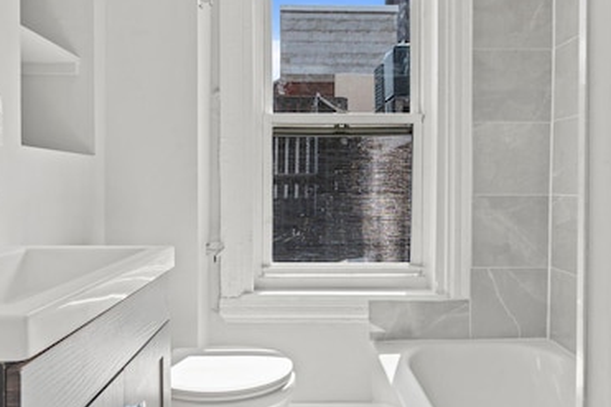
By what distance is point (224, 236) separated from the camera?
2.54 m

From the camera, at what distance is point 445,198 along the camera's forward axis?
8.23ft

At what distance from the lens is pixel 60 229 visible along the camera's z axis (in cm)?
197

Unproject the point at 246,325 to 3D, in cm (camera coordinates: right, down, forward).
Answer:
(-24, 49, 256)

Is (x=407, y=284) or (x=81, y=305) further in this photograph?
(x=407, y=284)

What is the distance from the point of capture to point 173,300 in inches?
93.9

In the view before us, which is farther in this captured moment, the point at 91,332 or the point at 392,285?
the point at 392,285

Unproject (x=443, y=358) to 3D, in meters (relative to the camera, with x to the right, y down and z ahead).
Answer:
(0.51, 0.57, 2.32)

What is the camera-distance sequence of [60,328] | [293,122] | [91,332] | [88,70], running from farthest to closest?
[293,122] → [88,70] → [91,332] → [60,328]

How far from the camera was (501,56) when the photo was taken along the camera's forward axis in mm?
2426

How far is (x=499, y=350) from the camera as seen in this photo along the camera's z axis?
234 centimetres

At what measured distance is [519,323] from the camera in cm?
246

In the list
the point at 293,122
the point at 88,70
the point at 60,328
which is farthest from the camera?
the point at 293,122

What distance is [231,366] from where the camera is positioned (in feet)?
6.43

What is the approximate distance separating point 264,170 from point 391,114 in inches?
23.0

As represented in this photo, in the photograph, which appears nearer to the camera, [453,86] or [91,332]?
[91,332]

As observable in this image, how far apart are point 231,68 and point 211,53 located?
11cm

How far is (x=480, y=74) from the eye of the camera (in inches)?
95.8

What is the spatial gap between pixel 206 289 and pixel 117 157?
24.2 inches

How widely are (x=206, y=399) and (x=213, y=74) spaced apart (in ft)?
4.42

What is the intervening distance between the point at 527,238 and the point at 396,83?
845mm

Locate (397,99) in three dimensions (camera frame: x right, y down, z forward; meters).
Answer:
(0.40, -0.45, 2.71)

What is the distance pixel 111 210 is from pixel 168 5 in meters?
0.79
